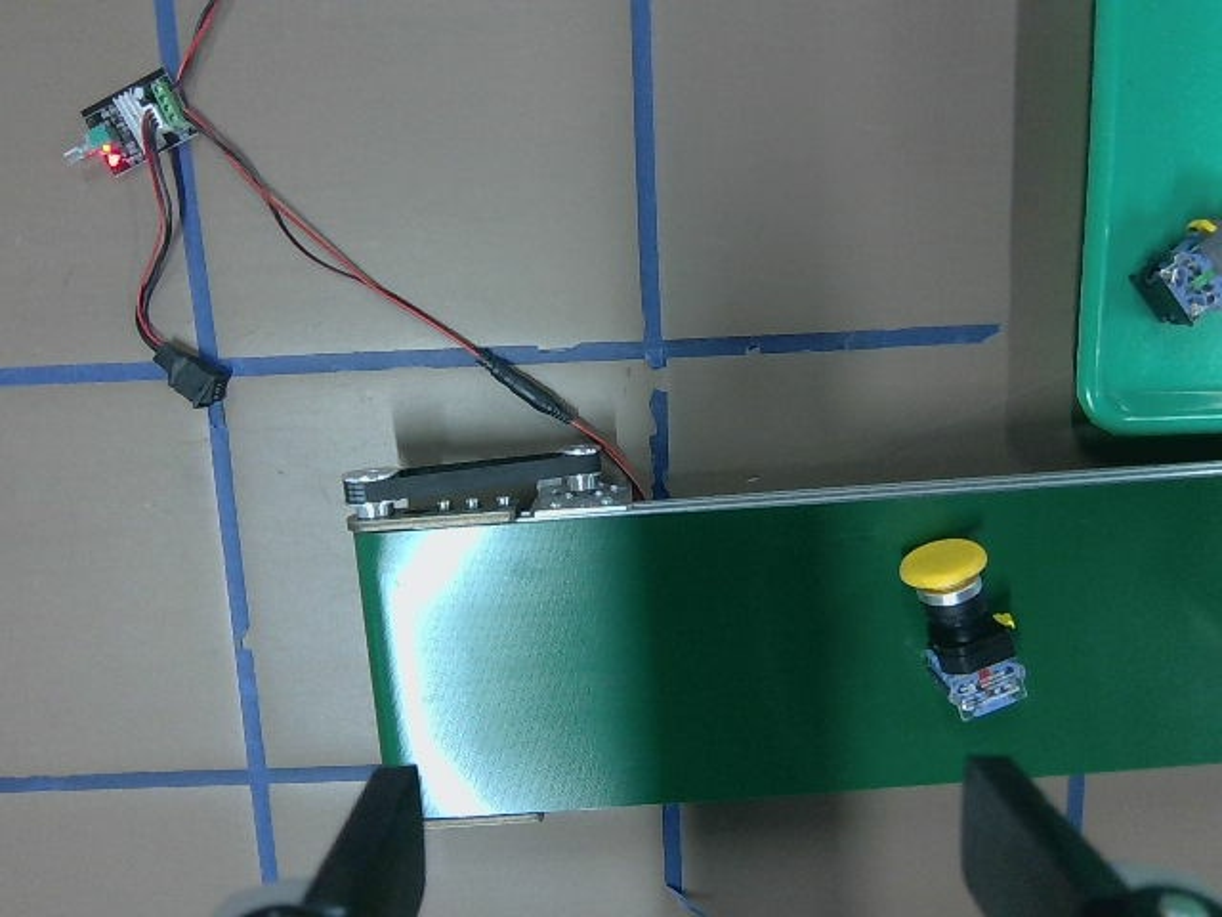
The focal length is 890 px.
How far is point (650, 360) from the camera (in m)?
0.48
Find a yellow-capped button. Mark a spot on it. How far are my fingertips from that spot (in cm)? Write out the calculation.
Where the fingertips would meet: at (684, 779), depth ≈ 16.0 cm
Yellow-capped button: at (944, 564), depth ≈ 41.4 cm
Ahead = object depth - fingertip depth = 41.4 - 16.0 = 25.4 cm
Right of the fingertips ≈ 14.1 cm
Down from the fingertips ≈ -1.0 cm
Straight-line distance = √(ahead² + right² + down²) = √(25.4² + 14.1² + (-1.0)²) = 29.1 cm
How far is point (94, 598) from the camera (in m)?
0.50
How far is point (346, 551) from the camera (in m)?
0.49
